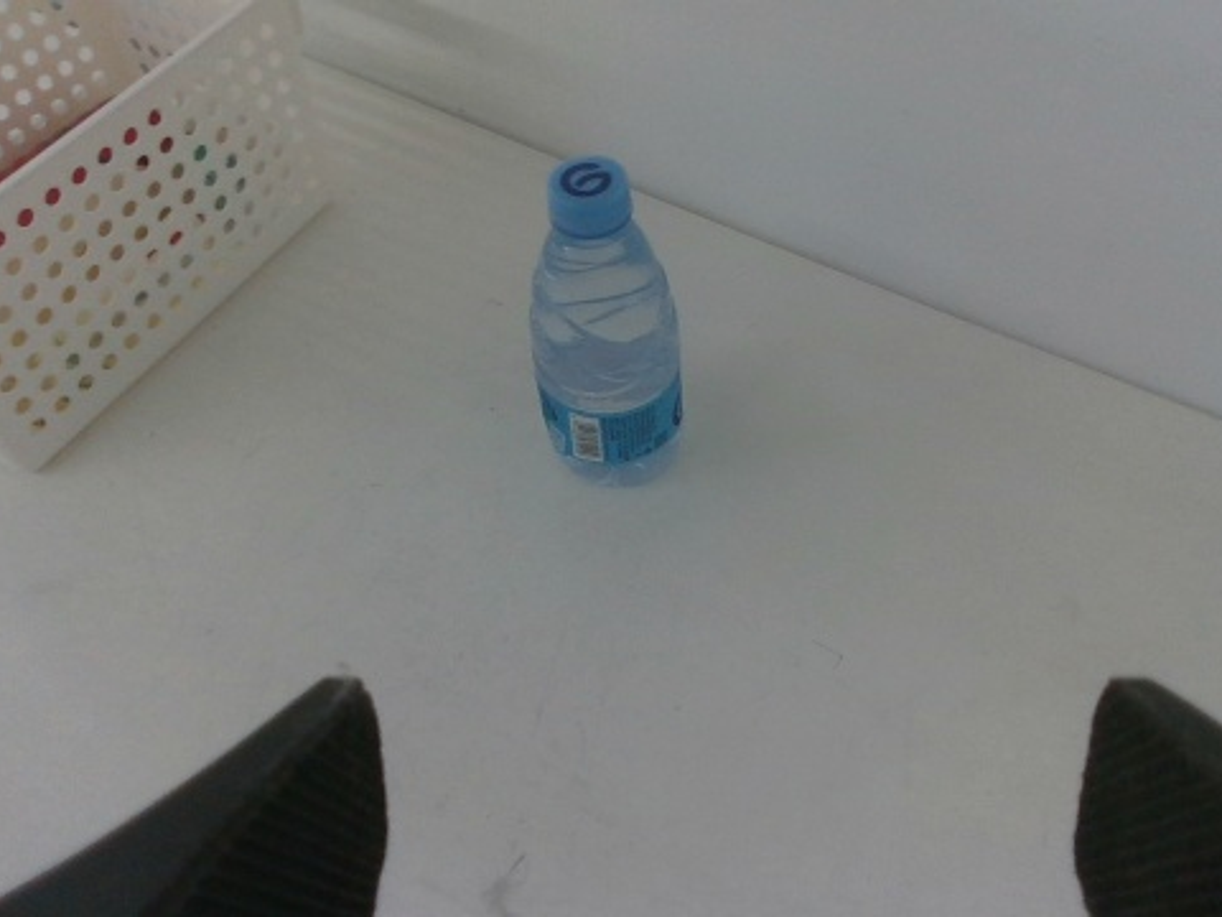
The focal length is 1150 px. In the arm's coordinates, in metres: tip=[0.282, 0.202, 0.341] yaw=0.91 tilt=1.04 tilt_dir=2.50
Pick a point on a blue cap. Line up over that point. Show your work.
Blue cap: pixel (586, 187)
Spot straight below the gripper: below the picture
Offset right in the picture ≈ -0.047 m
Offset up in the picture ≈ 0.314 m
Picture right, in the arm's axes = (cos(yaw), sin(yaw)) = (cos(0.91), sin(0.91)) = (0.614, 0.790)
Picture up, in the arm's axes = (-sin(yaw), cos(yaw)) = (-0.790, 0.614)
Move = offset right * picture right + offset up * picture up = -0.047 * (0.614, 0.790) + 0.314 * (-0.790, 0.614) = (-0.277, 0.156) m
New position = tip + move = (0.282, 0.202) + (-0.277, 0.156) = (0.005, 0.358) m
Distance to move = sqrt((-0.277)^2 + 0.156^2) = 0.318 m
Lined up to begin with (within 0.02 m)? 0.318 >= 0.02, so no
